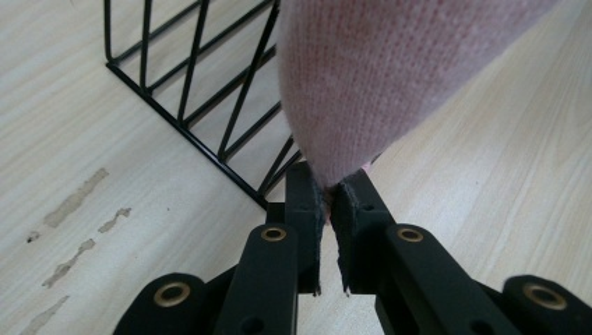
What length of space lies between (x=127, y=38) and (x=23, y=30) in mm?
65

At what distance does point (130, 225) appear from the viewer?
165 mm

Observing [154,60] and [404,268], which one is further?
[154,60]

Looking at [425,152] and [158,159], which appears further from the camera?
[425,152]

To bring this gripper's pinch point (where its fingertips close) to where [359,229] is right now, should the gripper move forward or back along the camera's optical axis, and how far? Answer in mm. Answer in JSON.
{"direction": "back", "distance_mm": 35}

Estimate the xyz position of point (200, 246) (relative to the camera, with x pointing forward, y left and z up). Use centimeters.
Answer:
(16.6, 5.3, -4.3)

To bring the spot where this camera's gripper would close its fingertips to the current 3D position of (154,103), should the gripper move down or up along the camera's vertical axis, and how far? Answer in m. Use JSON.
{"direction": "up", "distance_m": 0.047}

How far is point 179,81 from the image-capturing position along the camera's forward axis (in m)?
0.196

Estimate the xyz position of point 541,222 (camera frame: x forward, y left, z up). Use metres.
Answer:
(0.195, -0.159, -0.036)

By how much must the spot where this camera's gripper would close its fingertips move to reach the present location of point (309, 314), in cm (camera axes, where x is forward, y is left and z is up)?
(4.9, 0.3, -7.2)

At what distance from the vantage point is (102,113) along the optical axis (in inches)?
7.19

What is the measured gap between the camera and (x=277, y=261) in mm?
64

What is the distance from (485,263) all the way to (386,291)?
0.146 m

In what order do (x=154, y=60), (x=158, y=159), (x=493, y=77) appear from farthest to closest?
(x=493, y=77) > (x=154, y=60) > (x=158, y=159)

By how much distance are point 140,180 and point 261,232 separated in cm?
12.8

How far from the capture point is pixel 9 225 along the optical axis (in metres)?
0.158

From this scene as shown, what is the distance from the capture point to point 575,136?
0.722 feet

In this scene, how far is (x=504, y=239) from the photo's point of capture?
0.189 metres

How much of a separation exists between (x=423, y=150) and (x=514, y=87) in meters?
0.098

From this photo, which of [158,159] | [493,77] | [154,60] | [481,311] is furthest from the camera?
[493,77]

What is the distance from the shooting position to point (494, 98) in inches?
8.75

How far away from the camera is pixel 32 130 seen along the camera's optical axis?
17.5 cm

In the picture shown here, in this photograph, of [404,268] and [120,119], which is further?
[120,119]

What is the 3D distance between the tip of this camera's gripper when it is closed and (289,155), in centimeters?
8.0

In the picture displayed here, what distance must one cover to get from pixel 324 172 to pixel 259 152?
3.97 inches

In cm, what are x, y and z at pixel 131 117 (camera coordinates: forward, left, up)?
(18.4, 10.0, 3.0)

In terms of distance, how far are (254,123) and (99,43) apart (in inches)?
4.63
